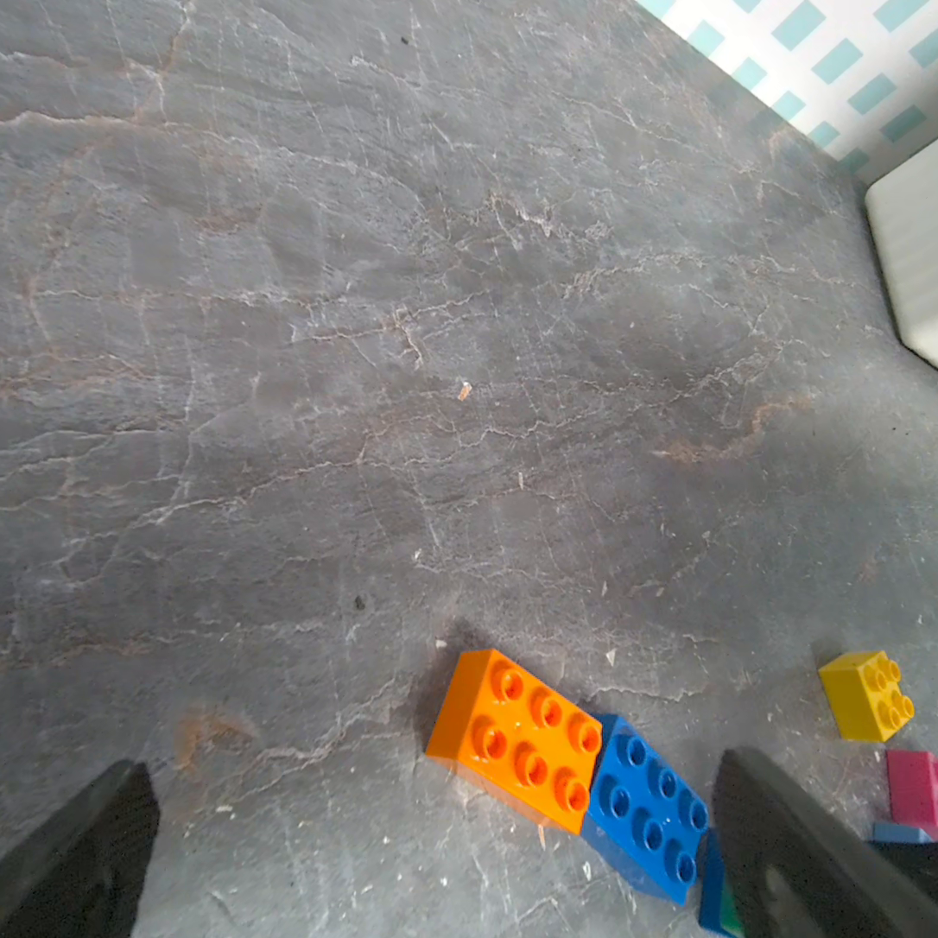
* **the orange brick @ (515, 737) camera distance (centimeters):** 17
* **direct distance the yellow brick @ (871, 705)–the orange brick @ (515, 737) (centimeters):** 21
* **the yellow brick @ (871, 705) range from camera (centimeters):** 27
